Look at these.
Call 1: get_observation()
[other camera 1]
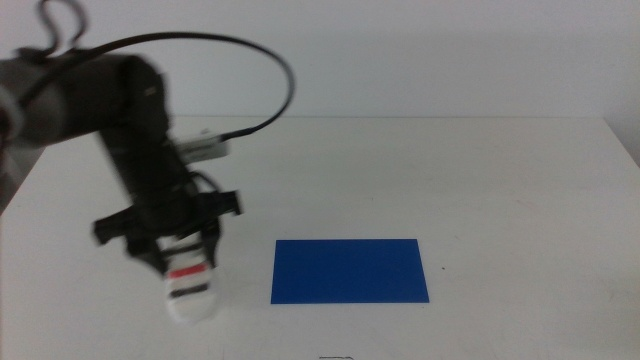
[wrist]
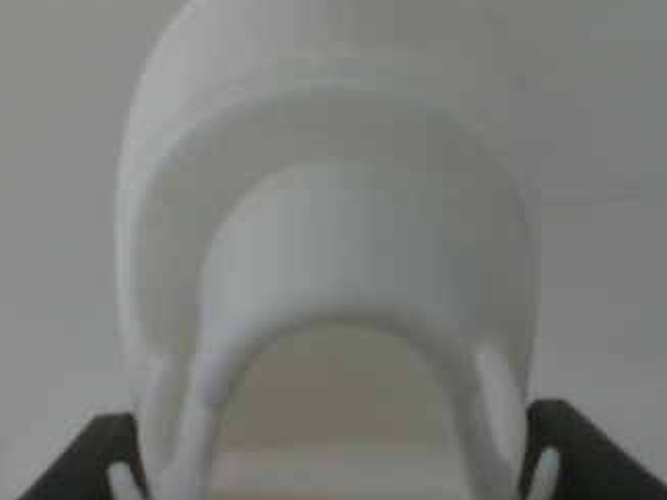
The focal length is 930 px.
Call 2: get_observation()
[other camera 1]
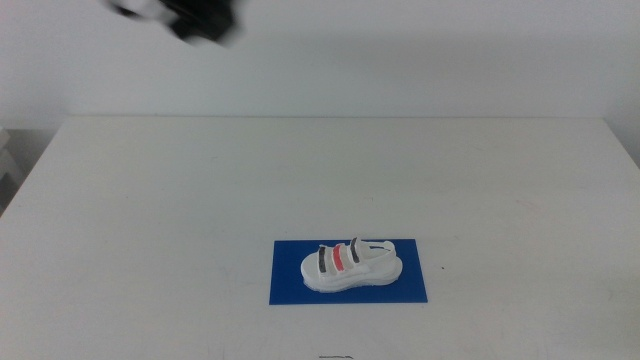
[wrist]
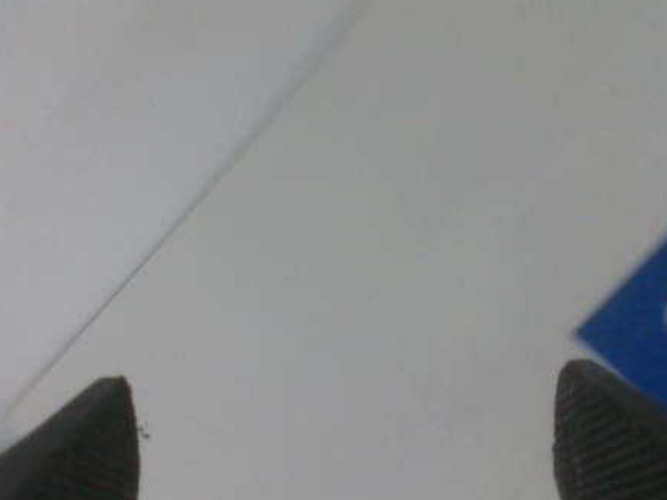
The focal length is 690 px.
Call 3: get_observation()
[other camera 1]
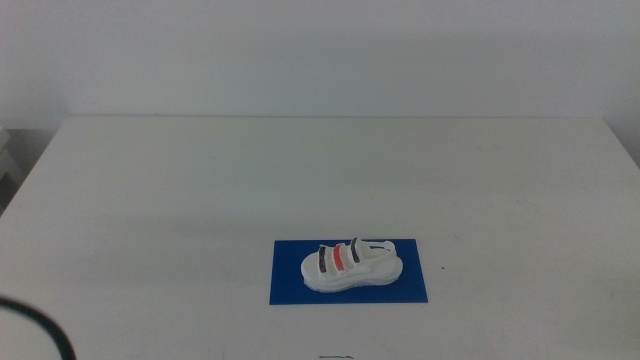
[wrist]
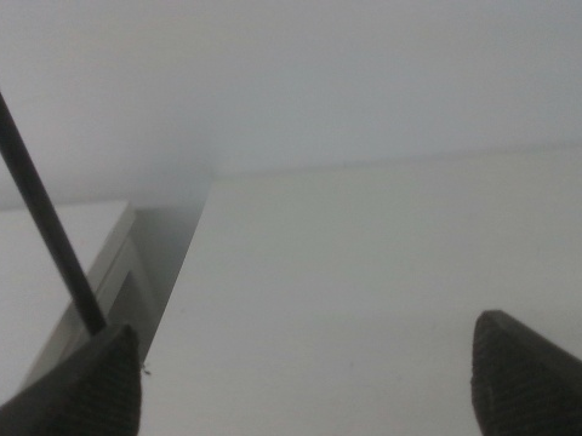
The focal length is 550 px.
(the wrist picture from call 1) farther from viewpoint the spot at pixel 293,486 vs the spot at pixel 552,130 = the spot at pixel 552,130
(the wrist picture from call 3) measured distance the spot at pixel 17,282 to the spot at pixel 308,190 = 319 mm
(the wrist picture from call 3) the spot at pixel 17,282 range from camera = 557 mm
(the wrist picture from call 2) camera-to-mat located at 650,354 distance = 402 mm
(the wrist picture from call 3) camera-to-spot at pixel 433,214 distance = 547 mm
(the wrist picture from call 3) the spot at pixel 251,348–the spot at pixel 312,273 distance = 99 mm
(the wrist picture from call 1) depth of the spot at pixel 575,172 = 173 mm
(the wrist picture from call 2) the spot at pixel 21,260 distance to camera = 513 mm
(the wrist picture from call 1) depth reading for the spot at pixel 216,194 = 149 mm
